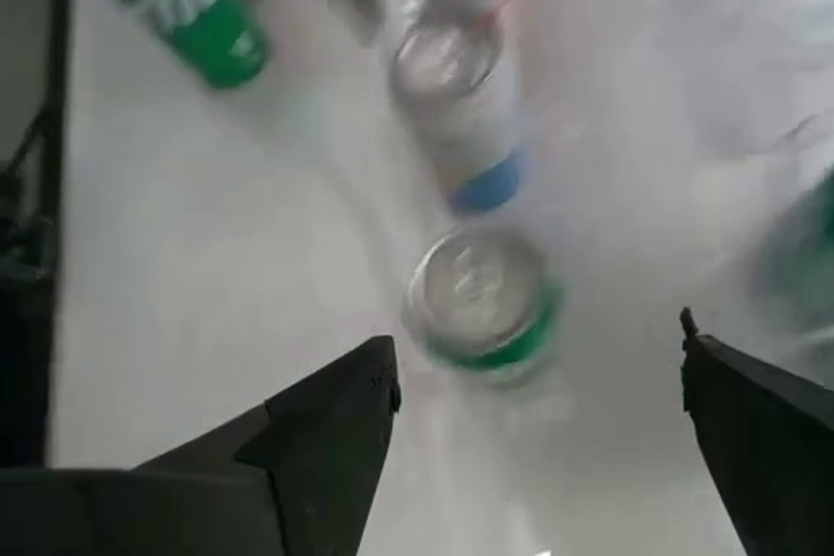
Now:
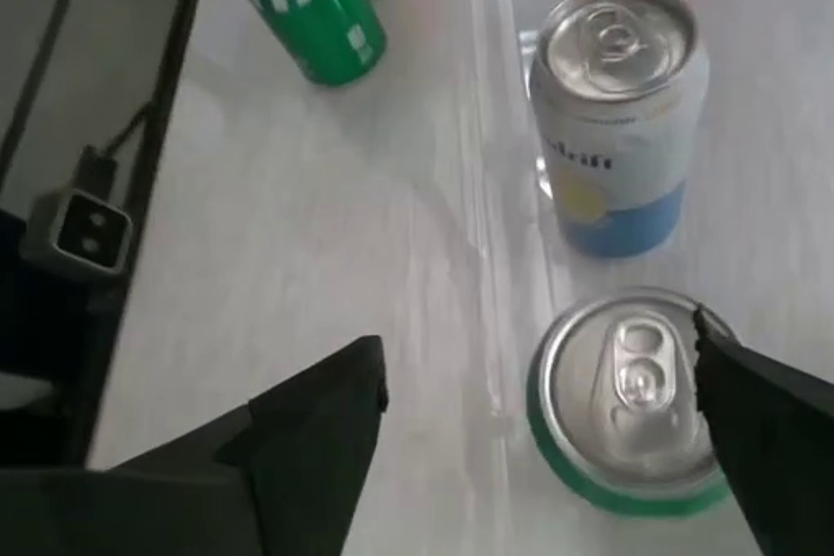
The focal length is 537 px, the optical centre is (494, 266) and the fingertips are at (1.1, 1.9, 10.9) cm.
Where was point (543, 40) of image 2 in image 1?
[395, 55]
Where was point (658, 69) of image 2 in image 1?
[476, 74]
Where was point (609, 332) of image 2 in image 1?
[458, 260]
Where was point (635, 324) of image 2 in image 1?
[474, 253]
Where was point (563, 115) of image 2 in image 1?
[416, 111]
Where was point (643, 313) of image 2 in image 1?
[479, 245]
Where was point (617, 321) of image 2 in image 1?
[463, 252]
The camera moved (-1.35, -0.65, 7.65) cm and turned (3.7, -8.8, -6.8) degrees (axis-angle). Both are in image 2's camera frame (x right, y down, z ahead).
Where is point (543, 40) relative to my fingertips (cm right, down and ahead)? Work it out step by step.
In image 1: (395, 55)
Lens distortion: small
Corrected for the turn = (395, 55) rotated by (-3.7, 8.8, 6.8) degrees = (502, 91)
Parallax in y = 91 - 40 = 51 px
Pixels from centre = 91 - 266 = -175 px
Depth = (focal length · move down - pixels from centre · move ahead) / parallax = (537 · (-0.65) - (-175) · 7.65) / 51 = (-349.05 - (-1338.75)) / 51 = 989.7 / 51 = 19.4 cm
Right of the camera = (x - centre x) · depth / focal length = (543 - 494) · 19.4 / 537 = 1.8 cm
Down from the camera = (y - centre y) · depth / focal length = (40 - 266) · 19.4 / 537 = -8.2 cm
Offset = (right, down, depth) - fingertips = (1.8, -8.2, 19.4) - (1.1, 1.9, 10.9) = (0.7, -10.1, 8.5) cm
Between the fingers? no
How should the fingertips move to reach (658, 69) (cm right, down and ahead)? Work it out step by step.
In image 1: (476, 74)
Lens distortion: small
Corrected for the turn = (476, 74) rotated by (-3.7, 8.8, 6.8) degrees = (579, 115)
Parallax in x = 579 - 658 = -79 px
Pixels from centre = 579 - 494 = 85 px
Depth = (focal length · move right - pixels from centre · move ahead) / parallax = (537 · (-1.35) - 85 · 7.65) / (-79) = (-724.95 - 650.25) / (-79) = -1375.2 / (-79) = 17.4 cm
Right of the camera = (x - centre x) · depth / focal length = (658 - 494) · 17.4 / 537 = 5.3 cm
Down from the camera = (y - centre y) · depth / focal length = (69 - 266) · 17.4 / 537 = -6.4 cm
Offset = (right, down, depth) - fingertips = (5.3, -6.4, 17.4) - (1.1, 1.9, 10.9) = (4.2, -8.3, 6.5) cm
Between the fingers? no
